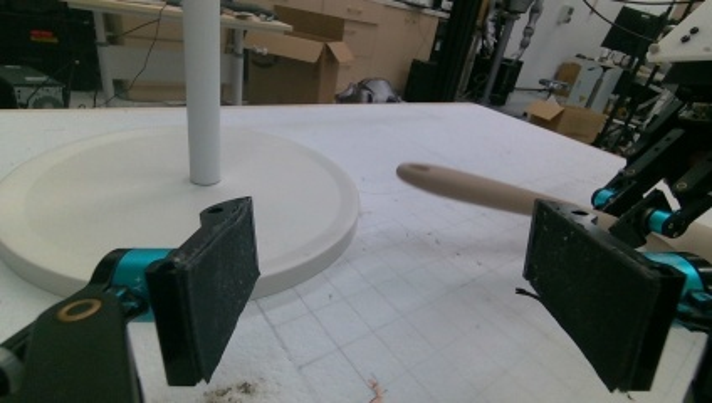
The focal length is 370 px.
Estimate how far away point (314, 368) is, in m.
0.148
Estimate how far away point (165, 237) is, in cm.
18.7
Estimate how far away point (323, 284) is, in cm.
19.3
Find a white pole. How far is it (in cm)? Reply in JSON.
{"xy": [204, 136], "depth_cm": 22.3}
